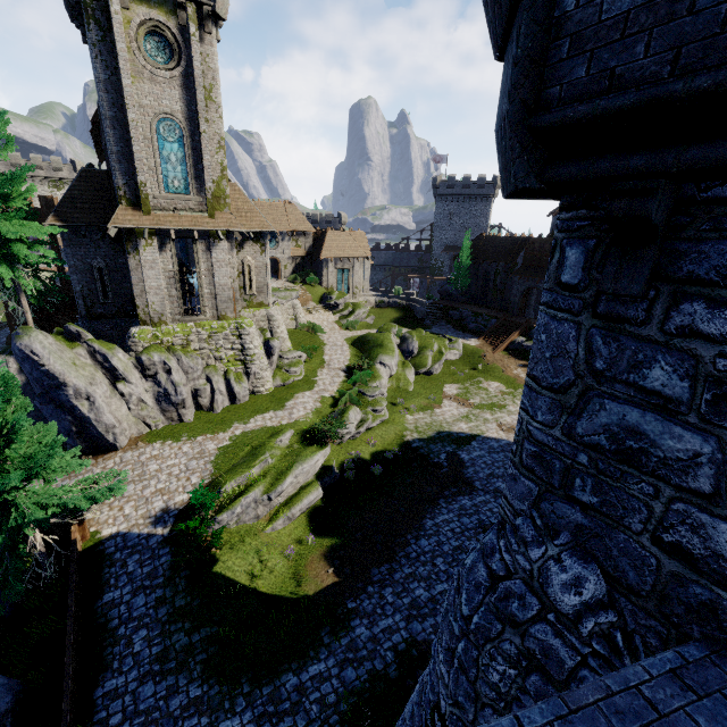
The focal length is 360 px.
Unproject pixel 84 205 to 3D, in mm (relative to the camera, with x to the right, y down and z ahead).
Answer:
(-16207, -9209, 21125)

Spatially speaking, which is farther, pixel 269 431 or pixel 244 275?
pixel 244 275

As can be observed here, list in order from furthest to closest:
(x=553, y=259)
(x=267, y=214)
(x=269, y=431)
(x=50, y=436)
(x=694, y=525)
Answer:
(x=267, y=214), (x=269, y=431), (x=50, y=436), (x=553, y=259), (x=694, y=525)

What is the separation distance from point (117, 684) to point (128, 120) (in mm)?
23616

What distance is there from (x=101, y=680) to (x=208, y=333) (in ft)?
56.0

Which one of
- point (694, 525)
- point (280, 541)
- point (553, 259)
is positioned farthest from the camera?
point (280, 541)

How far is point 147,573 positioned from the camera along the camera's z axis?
13.8m

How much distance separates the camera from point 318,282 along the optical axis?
4559 centimetres

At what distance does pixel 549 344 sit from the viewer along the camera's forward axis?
3.75 meters

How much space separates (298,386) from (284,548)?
12.6 metres

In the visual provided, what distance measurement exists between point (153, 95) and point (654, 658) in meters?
26.4

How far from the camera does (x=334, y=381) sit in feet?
91.7

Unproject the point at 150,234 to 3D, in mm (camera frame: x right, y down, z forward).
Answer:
(-11993, -7260, 20469)

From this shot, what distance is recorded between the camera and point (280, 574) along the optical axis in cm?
1495

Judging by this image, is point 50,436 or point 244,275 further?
point 244,275

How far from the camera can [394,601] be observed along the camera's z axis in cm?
1409

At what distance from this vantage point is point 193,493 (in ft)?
49.1

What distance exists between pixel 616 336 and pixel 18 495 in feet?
54.0

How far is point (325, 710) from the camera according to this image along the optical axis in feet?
35.8

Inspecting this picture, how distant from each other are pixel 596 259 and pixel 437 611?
14797mm

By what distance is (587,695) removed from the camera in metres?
2.58

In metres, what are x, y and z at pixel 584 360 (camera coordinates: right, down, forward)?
(2.10, -0.03, 3.46)

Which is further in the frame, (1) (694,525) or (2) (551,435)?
(2) (551,435)
